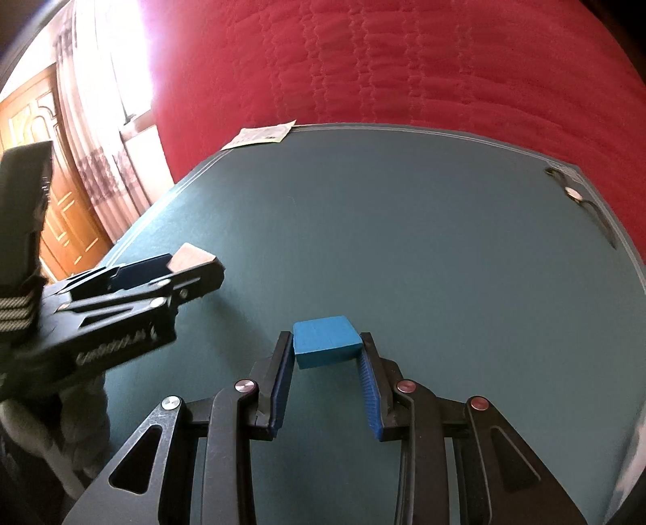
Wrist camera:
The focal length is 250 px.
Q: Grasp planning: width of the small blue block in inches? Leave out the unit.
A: 1.2
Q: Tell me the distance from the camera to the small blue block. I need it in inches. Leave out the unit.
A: 4.2
